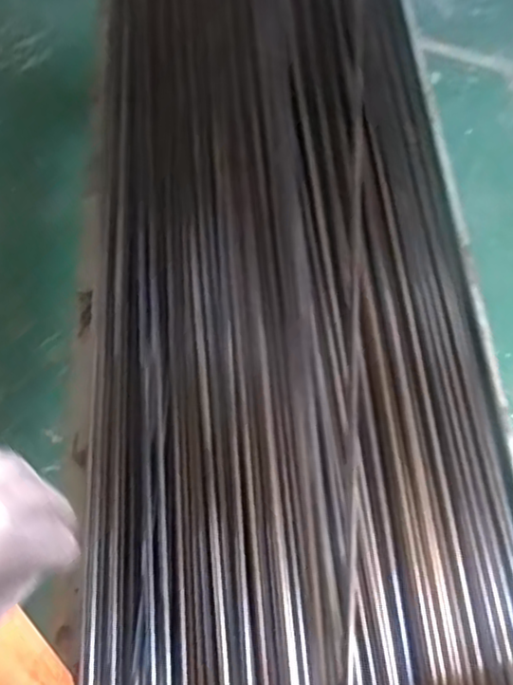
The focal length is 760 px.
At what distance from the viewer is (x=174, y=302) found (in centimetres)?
107.6

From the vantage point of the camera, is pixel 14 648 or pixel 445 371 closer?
pixel 14 648

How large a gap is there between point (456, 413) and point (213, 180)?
509mm

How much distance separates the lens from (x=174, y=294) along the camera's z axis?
108.8 cm

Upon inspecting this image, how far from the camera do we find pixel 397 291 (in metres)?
1.034

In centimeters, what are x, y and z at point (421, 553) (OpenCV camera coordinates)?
(18.6, 24.0, 83.4)

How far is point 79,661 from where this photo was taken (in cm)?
81.9

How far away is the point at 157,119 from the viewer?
4.166 ft

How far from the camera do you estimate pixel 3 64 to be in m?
2.273

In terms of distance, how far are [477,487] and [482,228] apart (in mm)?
1201

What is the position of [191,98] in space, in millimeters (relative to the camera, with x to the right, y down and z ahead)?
(-107, -374, 1271)

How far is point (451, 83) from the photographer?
224.9cm

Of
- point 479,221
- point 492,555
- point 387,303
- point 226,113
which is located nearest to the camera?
point 492,555

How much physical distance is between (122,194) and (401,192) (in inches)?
16.60

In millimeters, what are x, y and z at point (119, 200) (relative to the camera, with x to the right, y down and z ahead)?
(-215, -210, 1210)

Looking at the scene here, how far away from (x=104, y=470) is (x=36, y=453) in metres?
0.761

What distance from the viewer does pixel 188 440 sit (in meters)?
0.944

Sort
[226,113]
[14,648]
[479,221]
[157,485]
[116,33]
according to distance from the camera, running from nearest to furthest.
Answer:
[14,648]
[157,485]
[226,113]
[116,33]
[479,221]

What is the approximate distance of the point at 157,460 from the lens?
3.088 feet

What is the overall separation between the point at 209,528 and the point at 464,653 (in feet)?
1.039

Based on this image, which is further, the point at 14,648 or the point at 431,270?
the point at 431,270

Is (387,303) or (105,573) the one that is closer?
(105,573)

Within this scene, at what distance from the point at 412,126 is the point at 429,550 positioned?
0.669 meters
